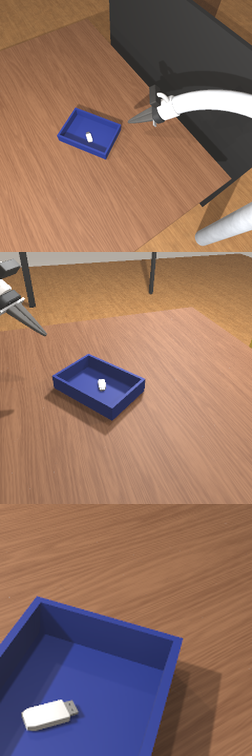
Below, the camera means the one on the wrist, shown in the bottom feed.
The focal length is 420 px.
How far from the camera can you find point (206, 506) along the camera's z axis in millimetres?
741

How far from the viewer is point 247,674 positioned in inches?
17.25

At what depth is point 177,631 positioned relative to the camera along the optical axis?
47.2cm

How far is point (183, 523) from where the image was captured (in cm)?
68.2
